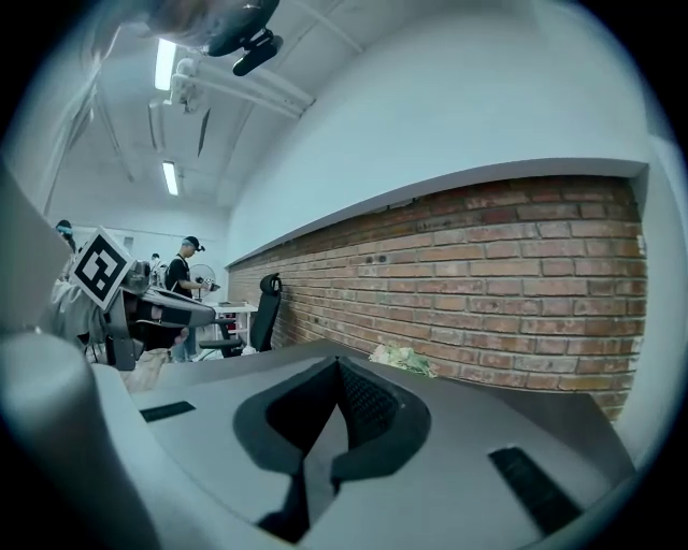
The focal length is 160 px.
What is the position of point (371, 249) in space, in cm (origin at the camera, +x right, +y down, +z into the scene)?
(14.1, -12.8, 75.1)

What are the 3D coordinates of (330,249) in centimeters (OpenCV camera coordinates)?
(-6.5, -16.2, 95.9)

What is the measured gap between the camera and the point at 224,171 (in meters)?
2.437

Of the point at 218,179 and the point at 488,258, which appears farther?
the point at 218,179

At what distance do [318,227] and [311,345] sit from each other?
0.674m

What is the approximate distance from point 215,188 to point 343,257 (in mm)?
4047

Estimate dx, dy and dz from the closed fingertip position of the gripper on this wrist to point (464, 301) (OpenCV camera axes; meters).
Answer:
(0.421, 0.029, 0.359)

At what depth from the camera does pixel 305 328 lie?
1080 mm

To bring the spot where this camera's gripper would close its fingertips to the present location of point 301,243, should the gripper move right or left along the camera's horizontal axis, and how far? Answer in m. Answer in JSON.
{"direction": "left", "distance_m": 0.296}

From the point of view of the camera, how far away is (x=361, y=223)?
0.801 meters

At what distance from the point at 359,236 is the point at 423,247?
1.080 feet

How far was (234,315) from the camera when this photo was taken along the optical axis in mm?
1673

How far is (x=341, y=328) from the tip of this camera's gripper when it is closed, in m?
0.777

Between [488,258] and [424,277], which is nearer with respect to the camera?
[488,258]

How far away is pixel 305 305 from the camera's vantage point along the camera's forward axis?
1.097 meters

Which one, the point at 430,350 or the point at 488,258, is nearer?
the point at 488,258

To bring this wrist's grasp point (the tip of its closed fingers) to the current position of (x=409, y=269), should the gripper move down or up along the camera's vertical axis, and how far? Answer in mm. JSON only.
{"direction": "up", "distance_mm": 84}

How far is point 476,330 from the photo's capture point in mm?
428

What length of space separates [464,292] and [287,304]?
119.5 centimetres

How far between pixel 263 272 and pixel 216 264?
2903 mm

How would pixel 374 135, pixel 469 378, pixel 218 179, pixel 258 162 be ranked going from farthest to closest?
pixel 218 179, pixel 258 162, pixel 374 135, pixel 469 378

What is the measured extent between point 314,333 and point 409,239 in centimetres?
78.8

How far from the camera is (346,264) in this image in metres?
0.857

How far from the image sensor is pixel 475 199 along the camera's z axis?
0.442 metres

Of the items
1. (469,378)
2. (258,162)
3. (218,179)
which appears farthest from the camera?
(218,179)

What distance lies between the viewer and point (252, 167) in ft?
7.967

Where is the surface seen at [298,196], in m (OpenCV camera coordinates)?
(-0.295, -0.553, 1.024)
